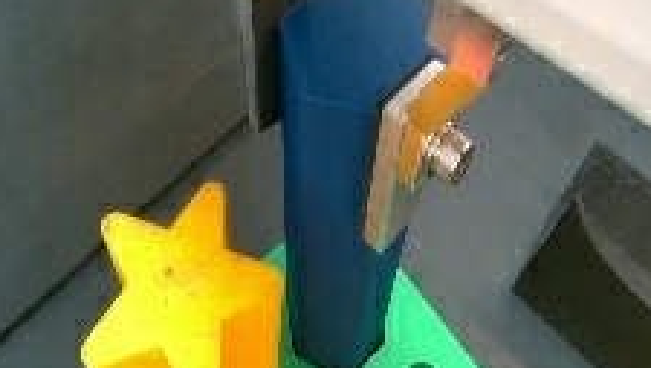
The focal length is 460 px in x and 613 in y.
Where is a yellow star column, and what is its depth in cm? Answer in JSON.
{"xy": [186, 354], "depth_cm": 11.5}
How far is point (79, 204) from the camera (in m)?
0.277
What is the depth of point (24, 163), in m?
0.256
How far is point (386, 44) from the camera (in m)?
0.133
